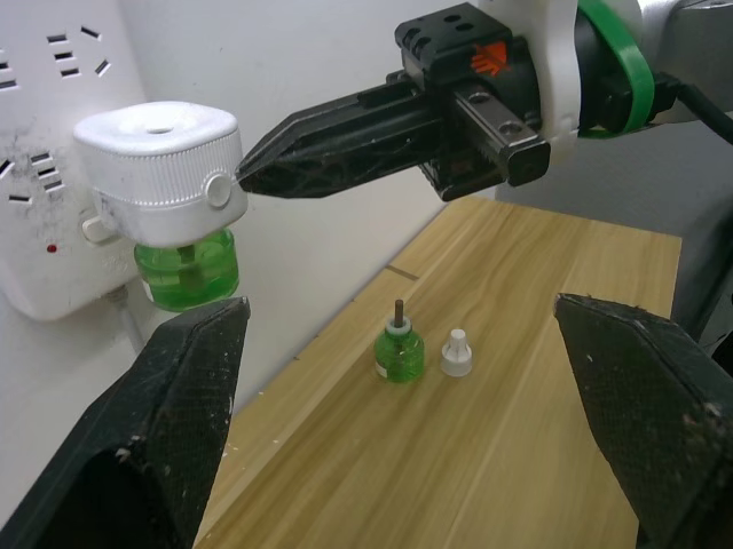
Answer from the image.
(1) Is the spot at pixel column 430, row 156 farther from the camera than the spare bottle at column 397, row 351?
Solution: nope
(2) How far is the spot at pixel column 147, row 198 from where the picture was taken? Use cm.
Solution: 16.6cm
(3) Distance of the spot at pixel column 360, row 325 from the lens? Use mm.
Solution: 482mm
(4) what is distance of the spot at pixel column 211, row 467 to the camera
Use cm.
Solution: 7.6cm
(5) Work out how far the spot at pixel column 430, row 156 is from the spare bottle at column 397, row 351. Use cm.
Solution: 25.6cm
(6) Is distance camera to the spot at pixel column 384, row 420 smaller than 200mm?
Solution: nope
